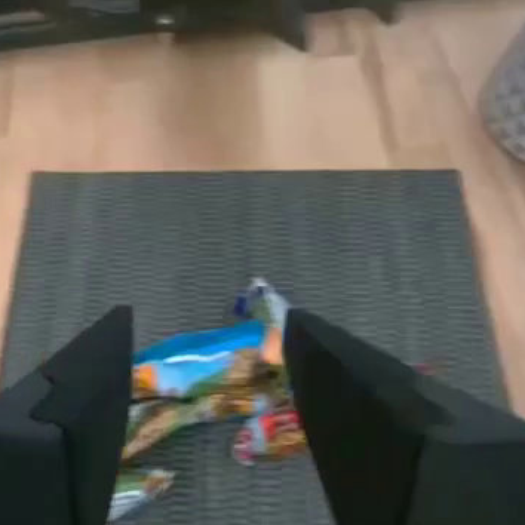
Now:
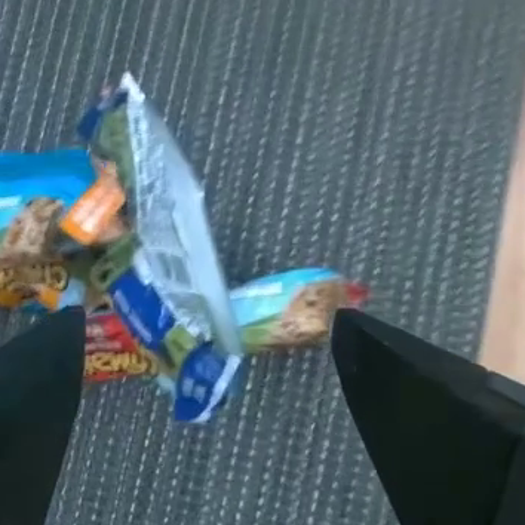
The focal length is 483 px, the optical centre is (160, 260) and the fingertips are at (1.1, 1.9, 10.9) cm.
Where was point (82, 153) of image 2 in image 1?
[255, 321]
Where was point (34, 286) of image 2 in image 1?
[235, 402]
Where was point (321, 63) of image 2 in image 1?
[355, 248]
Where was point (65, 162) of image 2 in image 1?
[246, 327]
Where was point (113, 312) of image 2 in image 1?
[291, 404]
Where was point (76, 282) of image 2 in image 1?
[262, 393]
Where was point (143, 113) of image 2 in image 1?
[272, 295]
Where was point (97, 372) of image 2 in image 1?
[284, 447]
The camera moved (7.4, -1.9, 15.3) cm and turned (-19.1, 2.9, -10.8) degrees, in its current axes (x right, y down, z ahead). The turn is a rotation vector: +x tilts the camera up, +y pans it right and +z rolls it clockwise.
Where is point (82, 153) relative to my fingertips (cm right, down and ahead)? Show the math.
Same point in image 1: (255, 321)
Lens distortion: small
Without the rotation = (255, 321) rotated by (19.1, -2.9, 10.8) degrees = (233, 174)
Parallax in x = 233 - 82 = 151 px
Pixels from centre = 233 - 160 = 73 px
Depth = (focal length · move right - pixels from centre · move ahead) / parallax = (483 · 7.4 - 73 · 15.3) / 151 = (3574.2 - 1116.9) / 151 = 2457.3 / 151 = 16.3 cm
Right of the camera = (x - centre x) · depth / focal length = (82 - 160) · 16.3 / 483 = -2.6 cm
Down from the camera = (y - centre y) · depth / focal length = (153 - 260) · 16.3 / 483 = -3.6 cm
From the fingertips = (right, down, depth) - fingertips = (-2.6, -3.6, 16.3) - (1.1, 1.9, 10.9) = (-3.7, -5.5, 5.4) cm
Between the fingers? no
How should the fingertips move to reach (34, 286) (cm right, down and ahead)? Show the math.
Same point in image 1: (235, 402)
Lens distortion: small
Without the rotation = (235, 402) rotated by (19.1, -2.9, 10.8) degrees = (196, 246)
Parallax in x = 196 - 34 = 162 px
Pixels from centre = 196 - 160 = 36 px
Depth = (focal length · move right - pixels from centre · move ahead) / parallax = (483 · 7.4 - 36 · 15.3) / 162 = (3574.2 - 550.8) / 162 = 3023.4 / 162 = 18.7 cm
Right of the camera = (x - centre x) · depth / focal length = (34 - 160) · 18.7 / 483 = -4.9 cm
Down from the camera = (y - centre y) · depth / focal length = (286 - 260) · 18.7 / 483 = 1.0 cm
From the fingertips = (right, down, depth) - fingertips = (-4.9, 1.0, 18.7) - (1.1, 1.9, 10.9) = (-6.0, -0.9, 7.8) cm
Between the fingers? no
